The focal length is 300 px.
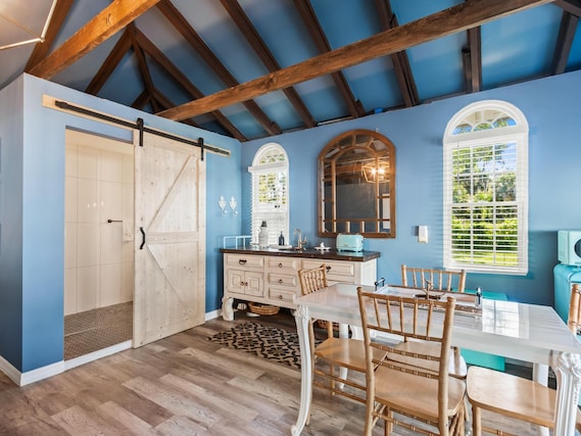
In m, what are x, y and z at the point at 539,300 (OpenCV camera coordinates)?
(2.44, 0.81, 3.10)

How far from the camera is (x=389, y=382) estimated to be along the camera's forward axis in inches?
68.6

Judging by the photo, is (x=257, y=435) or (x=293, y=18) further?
(x=293, y=18)

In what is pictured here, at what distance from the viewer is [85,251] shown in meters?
4.62

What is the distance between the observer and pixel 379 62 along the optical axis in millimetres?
3458

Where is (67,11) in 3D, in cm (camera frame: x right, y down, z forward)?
(-219, -203, 290)

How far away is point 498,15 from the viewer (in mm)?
2162

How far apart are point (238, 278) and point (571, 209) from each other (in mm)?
3690

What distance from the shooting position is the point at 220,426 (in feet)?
6.86

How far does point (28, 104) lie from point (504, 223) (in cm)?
473

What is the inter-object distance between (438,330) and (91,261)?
498 cm

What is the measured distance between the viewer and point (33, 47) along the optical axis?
9.89 ft

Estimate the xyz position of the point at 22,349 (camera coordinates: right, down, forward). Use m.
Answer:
(-2.36, 1.16, 2.58)

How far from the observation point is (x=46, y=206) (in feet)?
9.01

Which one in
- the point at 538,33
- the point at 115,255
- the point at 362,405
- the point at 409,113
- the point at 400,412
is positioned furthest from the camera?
the point at 115,255

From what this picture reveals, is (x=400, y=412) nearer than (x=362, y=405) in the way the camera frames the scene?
Yes

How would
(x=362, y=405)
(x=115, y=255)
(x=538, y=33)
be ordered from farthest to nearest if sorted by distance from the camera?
(x=115, y=255)
(x=538, y=33)
(x=362, y=405)

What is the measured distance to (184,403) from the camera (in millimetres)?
2338

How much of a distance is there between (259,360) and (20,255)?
241 cm

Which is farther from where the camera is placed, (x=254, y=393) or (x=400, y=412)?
(x=254, y=393)

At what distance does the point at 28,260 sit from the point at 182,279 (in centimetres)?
168

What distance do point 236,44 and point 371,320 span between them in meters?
3.39

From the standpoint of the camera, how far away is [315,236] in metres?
4.37
